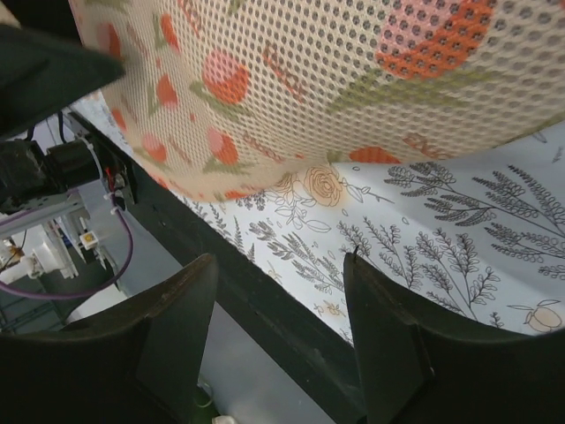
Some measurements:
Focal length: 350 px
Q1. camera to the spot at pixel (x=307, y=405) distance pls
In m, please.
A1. It's 0.355 m away.

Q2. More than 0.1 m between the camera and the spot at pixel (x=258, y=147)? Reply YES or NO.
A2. YES

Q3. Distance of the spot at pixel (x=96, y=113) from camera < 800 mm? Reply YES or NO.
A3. YES

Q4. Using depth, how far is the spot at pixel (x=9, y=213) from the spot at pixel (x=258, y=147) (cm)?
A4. About 43.4 cm apart.

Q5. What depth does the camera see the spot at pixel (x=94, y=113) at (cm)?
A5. Maybe 44.9 cm.

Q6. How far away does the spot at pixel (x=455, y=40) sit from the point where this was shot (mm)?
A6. I'd estimate 84 mm.

